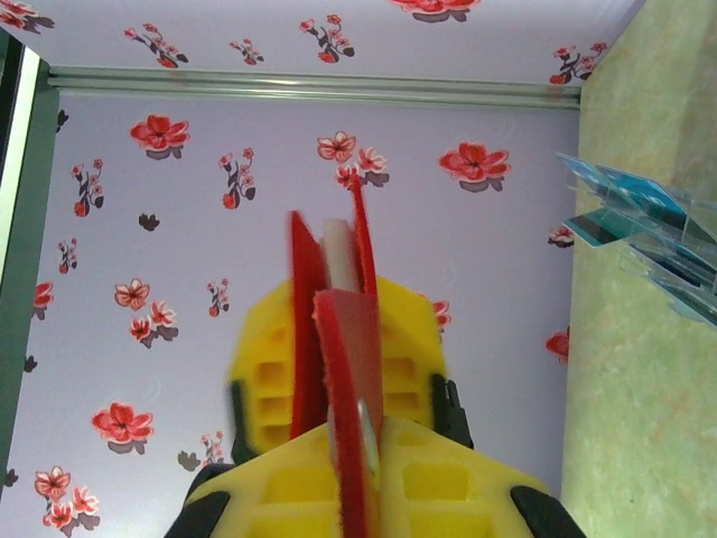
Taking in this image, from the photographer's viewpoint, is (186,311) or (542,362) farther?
(186,311)

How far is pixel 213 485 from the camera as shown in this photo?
6.6cm

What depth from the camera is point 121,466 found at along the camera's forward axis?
0.76 metres

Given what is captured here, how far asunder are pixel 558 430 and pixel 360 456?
2.397 ft

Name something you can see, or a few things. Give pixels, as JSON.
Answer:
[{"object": "card holder", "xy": [643, 206]}]

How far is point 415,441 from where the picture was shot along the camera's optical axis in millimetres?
79

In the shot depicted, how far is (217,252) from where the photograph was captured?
30.48 inches

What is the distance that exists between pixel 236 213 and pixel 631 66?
617mm

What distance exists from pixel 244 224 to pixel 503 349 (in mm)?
490

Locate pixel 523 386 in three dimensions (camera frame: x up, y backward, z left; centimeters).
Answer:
(-18.7, -69.8, -26.1)

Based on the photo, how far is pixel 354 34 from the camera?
0.64 m

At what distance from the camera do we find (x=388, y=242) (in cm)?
74.7

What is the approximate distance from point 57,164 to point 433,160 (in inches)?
27.73

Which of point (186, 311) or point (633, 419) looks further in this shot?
point (186, 311)

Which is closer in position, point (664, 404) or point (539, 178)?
point (664, 404)

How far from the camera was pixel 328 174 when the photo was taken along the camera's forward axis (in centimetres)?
77.0

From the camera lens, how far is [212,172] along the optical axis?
79.0cm

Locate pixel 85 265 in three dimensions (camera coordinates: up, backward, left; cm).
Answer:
(0.9, -79.6, 50.8)
